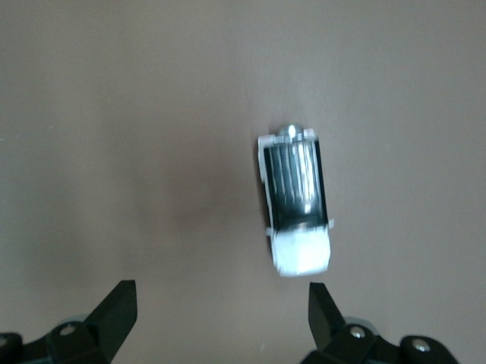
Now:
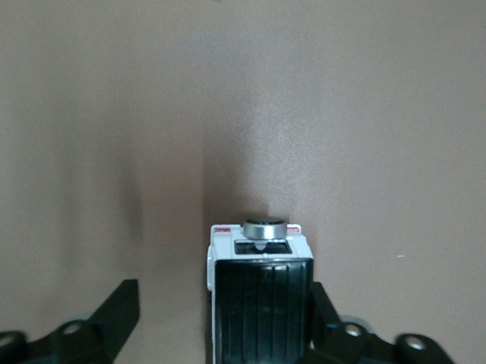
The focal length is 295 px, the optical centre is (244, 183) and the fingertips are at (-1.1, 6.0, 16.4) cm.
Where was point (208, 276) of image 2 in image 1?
[260, 169]
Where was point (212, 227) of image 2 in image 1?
[258, 138]
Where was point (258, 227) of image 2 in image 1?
[286, 132]
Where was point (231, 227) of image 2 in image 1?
[270, 135]
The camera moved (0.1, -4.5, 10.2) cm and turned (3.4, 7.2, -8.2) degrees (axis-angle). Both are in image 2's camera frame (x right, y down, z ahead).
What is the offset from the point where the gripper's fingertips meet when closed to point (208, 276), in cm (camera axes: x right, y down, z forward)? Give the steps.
Match in image 1: (260, 169)
Lens distortion: small
With the camera's turn undone = (260, 169) rotated by (-3.4, -7.2, 8.2) degrees = (224, 186)
Shift in y = 186 - 276 = -90 px
Pixels from centre = 186 - 183 = 3 px
Depth = (focal length * move down - pixels from centre * move ahead) / shift = (295 * (-4.5) - 3 * 10.2) / (-90) = (-1327.5 - 30.6) / (-90) = -1358.1 / (-90) = 15.1 cm
Right of the camera = (x - centre x) * depth / focal length = (208 - 244) * 15.1 / 295 = -1.8 cm
Down from the camera = (y - centre y) * depth / focal length = (276 - 183) * 15.1 / 295 = 4.8 cm
Offset = (right, down, depth) - fingertips = (-1.8, 4.8, 15.1) - (-1.1, 6.0, 16.4) = (-0.7, -1.2, -1.3) cm
Between the fingers? maybe
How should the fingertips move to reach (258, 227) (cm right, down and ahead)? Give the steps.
Match in image 1: (286, 132)
Lens distortion: small
With the camera's turn undone = (286, 132) rotated by (-3.4, -7.2, 8.2) degrees = (254, 154)
Shift in y = 154 - 227 = -73 px
Pixels from centre = 154 - 183 = -29 px
Depth = (focal length * move down - pixels from centre * move ahead) / shift = (295 * (-4.5) - (-29) * 10.2) / (-73) = (-1327.5 - (-295.8)) / (-73) = -1031.7 / (-73) = 14.1 cm
Right of the camera = (x - centre x) * depth / focal length = (258 - 244) * 14.1 / 295 = 0.7 cm
Down from the camera = (y - centre y) * depth / focal length = (227 - 183) * 14.1 / 295 = 2.1 cm
Offset = (right, down, depth) - fingertips = (0.7, 2.1, 14.1) - (-1.1, 6.0, 16.4) = (1.8, -3.9, -2.3) cm
Between the fingers? no
